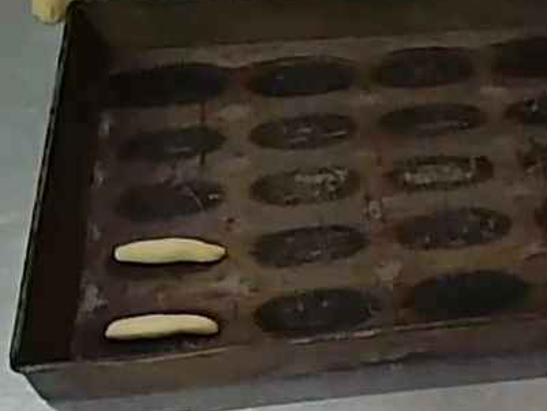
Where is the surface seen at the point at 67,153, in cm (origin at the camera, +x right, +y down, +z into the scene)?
(-17.1, -4.3, 71.0)

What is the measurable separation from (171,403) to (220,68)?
1.051ft

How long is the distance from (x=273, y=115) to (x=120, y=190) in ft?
0.488

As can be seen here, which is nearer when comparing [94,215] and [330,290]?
[330,290]

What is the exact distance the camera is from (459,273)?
621 mm

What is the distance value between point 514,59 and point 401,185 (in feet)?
0.621

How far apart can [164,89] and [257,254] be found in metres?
0.194

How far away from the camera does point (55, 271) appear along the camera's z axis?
0.684m

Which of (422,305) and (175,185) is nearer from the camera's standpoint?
(422,305)

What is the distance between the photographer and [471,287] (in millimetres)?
610

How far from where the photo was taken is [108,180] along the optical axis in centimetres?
70.4

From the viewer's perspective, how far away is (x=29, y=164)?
2.362ft

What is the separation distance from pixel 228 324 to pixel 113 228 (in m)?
0.128

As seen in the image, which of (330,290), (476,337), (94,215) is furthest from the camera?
(94,215)

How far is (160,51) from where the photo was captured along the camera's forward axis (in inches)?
29.70

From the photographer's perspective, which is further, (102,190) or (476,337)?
(102,190)

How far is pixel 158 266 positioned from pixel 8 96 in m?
0.252

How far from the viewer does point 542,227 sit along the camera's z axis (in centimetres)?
64.0

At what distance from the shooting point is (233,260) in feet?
2.126

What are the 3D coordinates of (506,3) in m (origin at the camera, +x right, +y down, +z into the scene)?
(0.218, -0.190, 0.755)

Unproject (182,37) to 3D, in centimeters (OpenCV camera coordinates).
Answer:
(-8.2, -15.2, 75.7)

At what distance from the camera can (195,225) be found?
0.670 m

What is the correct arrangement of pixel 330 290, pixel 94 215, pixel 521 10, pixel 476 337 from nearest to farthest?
pixel 476 337 < pixel 330 290 < pixel 94 215 < pixel 521 10
